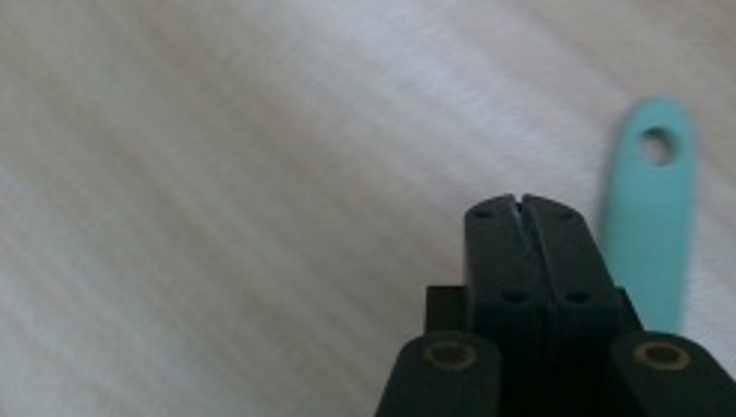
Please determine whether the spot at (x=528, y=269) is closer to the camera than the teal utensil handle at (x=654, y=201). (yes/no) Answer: yes
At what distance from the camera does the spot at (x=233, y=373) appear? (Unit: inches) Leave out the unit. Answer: 4.8
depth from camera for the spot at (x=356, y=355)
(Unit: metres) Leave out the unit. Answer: 0.119
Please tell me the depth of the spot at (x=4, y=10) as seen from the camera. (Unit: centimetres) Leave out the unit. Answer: 13.7
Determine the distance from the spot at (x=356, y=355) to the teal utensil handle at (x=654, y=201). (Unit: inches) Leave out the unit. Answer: 2.4
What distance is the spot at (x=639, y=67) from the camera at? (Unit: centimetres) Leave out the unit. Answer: 11.2
